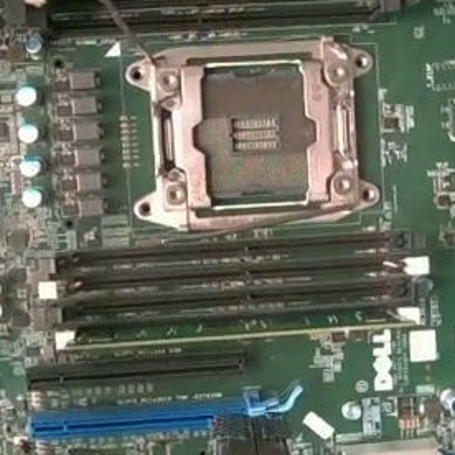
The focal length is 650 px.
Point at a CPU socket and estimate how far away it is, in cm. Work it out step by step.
Location: (251, 117)
Edges: (154, 141), (355, 129)
Apparent size = √((355 - 154)² + (141 - 129)²) = 201 px
True size ≈ 8.3 cm
Depth = focal length × true size / apparent size = 650 × 8.3 / 201 = 26.8 cm
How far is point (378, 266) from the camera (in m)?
0.274
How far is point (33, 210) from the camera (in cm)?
27.0
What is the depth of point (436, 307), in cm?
28.1
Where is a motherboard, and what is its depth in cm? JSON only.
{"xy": [226, 178], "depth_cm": 27.0}
